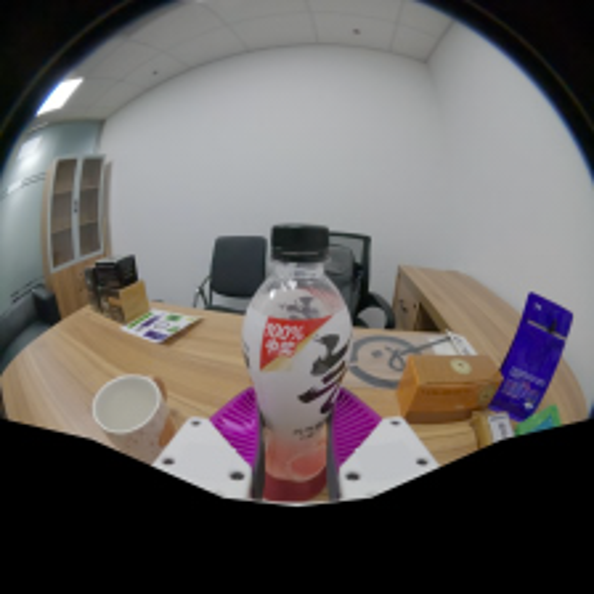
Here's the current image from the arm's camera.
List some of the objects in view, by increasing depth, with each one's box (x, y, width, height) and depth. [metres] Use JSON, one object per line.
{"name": "white mug", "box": [93, 374, 82, 90], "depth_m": 0.201}
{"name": "brown wooden box", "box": [398, 355, 103, 69], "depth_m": 0.229}
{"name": "black box", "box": [95, 255, 43, 34], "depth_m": 0.438}
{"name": "brown wooden box", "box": [98, 281, 50, 43], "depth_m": 0.481}
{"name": "black office chair", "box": [324, 231, 71, 98], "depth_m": 1.042}
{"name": "black office chair", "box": [194, 236, 74, 77], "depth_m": 1.420}

